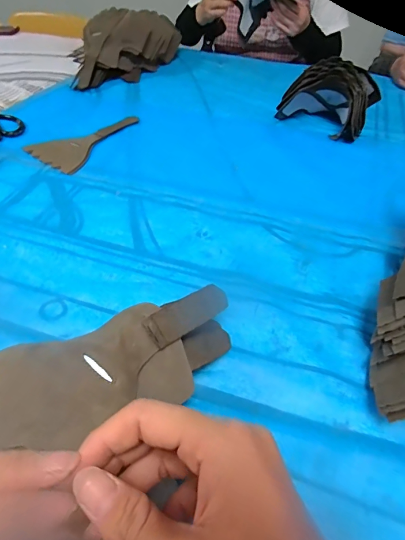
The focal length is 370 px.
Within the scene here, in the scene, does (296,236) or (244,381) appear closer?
(244,381)

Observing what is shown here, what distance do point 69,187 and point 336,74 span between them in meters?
0.482

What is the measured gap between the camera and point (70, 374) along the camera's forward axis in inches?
8.97

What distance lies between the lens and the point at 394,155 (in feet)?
2.105

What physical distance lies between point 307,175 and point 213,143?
0.170 meters

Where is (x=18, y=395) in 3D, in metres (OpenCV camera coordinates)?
(-0.106, 0.072, 0.214)

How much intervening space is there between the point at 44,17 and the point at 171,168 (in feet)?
3.541

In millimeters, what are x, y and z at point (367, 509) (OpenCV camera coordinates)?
(120, 175, 273)

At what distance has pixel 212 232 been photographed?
479mm

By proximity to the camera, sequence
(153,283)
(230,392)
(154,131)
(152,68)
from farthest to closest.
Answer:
(152,68), (154,131), (153,283), (230,392)

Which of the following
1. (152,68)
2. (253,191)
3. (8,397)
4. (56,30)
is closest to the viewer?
(8,397)

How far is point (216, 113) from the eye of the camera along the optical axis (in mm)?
738

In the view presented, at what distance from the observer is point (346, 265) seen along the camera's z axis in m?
0.446

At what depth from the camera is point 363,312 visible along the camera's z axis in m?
0.398

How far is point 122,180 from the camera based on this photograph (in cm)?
56.1

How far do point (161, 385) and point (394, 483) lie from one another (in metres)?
0.191

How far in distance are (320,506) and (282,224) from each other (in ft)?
1.060

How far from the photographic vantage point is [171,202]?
0.526 m

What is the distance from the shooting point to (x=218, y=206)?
516 millimetres

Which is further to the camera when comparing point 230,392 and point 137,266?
point 137,266

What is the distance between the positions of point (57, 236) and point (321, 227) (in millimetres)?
342

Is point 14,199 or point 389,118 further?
point 389,118

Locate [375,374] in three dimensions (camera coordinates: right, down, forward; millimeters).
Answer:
(154, 93, 334)
